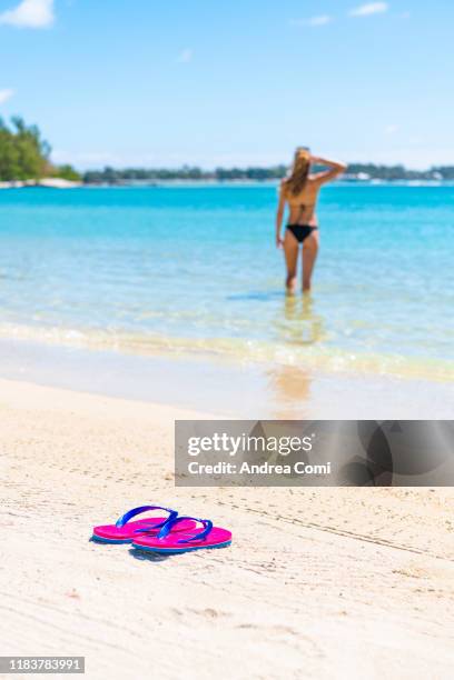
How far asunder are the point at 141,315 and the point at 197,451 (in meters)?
6.09

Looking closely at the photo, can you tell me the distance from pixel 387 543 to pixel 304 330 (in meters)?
6.04

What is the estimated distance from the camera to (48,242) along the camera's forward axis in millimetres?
25172

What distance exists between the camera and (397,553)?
12.2 feet

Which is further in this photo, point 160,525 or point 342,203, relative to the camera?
point 342,203

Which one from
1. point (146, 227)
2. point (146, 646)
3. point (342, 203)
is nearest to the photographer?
point (146, 646)

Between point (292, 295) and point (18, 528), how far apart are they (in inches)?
350

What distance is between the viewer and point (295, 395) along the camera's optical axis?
22.7ft

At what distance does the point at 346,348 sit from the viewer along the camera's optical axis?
8844 millimetres

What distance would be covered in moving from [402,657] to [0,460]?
2776 millimetres

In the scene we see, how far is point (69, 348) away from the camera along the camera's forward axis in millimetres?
9102

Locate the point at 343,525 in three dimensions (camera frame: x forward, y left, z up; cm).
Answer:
(405, -53, -85)

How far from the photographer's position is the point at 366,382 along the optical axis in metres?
7.36

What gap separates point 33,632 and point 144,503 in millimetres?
1403

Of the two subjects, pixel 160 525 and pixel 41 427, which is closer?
pixel 160 525

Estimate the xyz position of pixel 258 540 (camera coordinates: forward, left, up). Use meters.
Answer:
(3.82, -0.14, -0.87)

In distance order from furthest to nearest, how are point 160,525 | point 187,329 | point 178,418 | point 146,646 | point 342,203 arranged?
point 342,203 → point 187,329 → point 178,418 → point 160,525 → point 146,646

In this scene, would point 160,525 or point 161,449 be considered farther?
point 161,449

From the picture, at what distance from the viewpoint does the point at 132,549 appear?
3725mm

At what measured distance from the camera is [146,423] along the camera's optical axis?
5891mm

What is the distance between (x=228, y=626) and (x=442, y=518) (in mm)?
1532

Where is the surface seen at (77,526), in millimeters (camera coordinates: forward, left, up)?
(3920, 662, -825)

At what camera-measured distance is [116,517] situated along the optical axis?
4.11 m
